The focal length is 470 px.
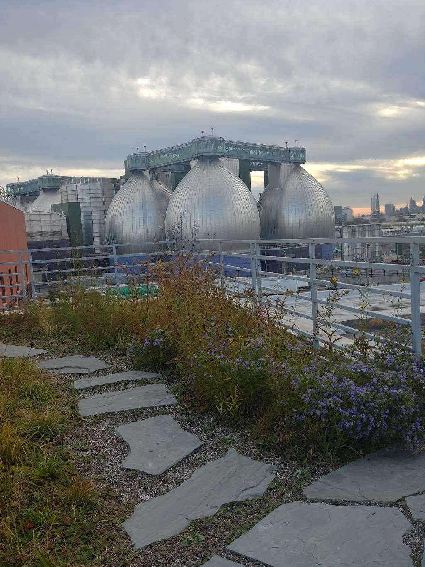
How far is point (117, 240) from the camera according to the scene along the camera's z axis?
38.8m

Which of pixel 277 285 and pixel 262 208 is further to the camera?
pixel 262 208

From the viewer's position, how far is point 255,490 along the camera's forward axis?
8.55ft

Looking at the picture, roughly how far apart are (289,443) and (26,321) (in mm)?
5588

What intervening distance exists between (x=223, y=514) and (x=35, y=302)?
659 cm

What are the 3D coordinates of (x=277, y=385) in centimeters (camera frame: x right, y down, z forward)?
(45, 70, 328)

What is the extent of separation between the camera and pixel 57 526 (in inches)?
91.0

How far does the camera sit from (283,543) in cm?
213

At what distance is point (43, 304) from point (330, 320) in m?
5.01

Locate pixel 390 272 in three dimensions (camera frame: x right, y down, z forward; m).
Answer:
(9.21, -0.58, 24.55)

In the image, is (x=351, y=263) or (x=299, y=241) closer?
(x=351, y=263)

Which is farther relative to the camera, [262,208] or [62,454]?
[262,208]

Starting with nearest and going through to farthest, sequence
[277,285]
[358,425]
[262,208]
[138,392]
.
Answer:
[358,425]
[138,392]
[277,285]
[262,208]

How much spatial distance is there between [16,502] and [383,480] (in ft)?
6.44

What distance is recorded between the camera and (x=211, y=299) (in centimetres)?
516

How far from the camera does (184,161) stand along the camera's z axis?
127ft

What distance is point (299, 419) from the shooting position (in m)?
3.02

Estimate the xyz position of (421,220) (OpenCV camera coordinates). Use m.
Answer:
(5.73, -1.72, 13.02)

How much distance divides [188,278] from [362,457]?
3.03m

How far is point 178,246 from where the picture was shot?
23.5 feet

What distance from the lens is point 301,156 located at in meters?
42.4

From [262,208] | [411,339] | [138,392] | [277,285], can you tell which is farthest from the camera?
[262,208]

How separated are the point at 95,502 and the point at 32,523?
312mm
